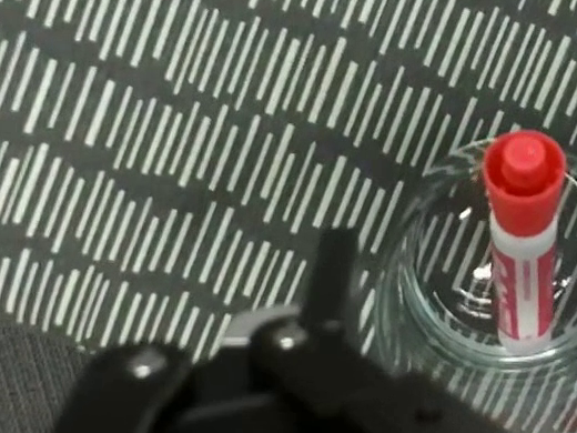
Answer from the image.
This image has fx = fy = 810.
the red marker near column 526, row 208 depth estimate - 175 mm
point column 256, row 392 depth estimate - 114 mm
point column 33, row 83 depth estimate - 297 mm
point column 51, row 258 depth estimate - 306 mm
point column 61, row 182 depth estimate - 301 mm
